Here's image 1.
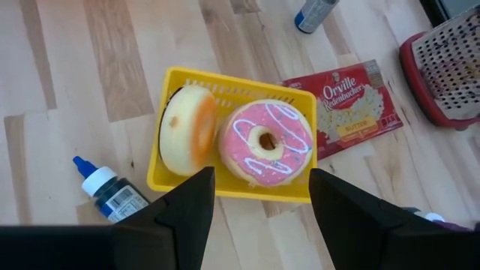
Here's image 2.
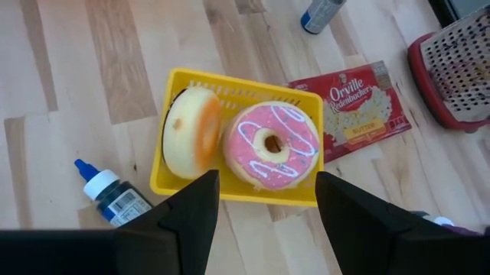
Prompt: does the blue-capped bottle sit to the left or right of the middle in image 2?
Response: Left.

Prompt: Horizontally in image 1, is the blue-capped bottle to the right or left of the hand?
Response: Left.

